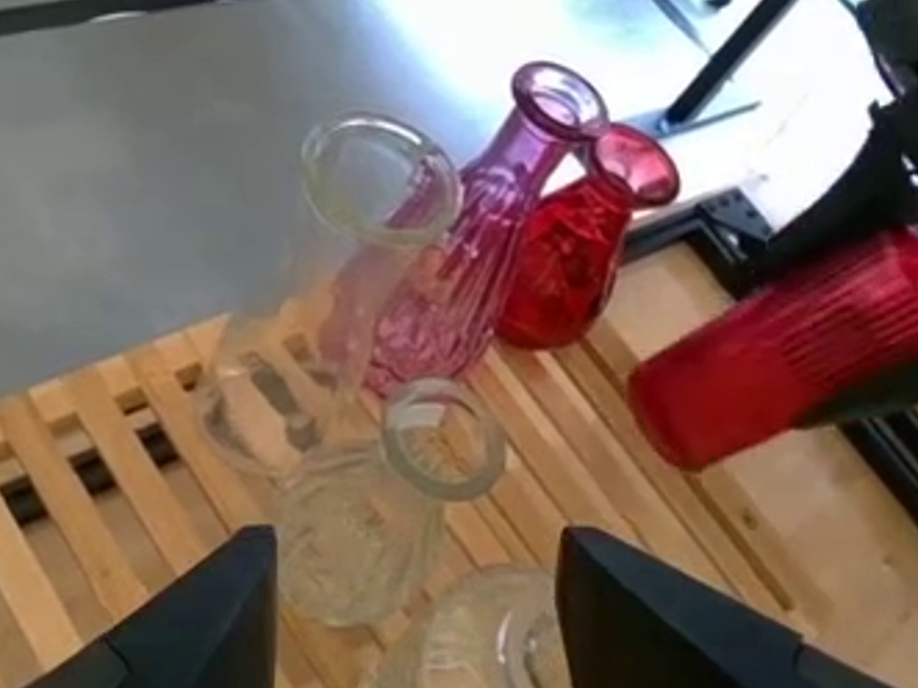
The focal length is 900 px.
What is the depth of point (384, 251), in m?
0.248
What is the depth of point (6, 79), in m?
1.764
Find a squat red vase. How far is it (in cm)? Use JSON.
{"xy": [572, 251], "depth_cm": 39.3}
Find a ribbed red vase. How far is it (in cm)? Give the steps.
Pixel: (813, 339)
Opposite edges: (787, 275), (848, 388)
Apparent size = sqrt((848 - 787)^2 + (388 - 275)^2) = 128 px
True size: about 4.5 cm
Depth = focal length * true size / apparent size = 900 * 4.5 / 128 = 31.6 cm
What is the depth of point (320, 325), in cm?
29.6
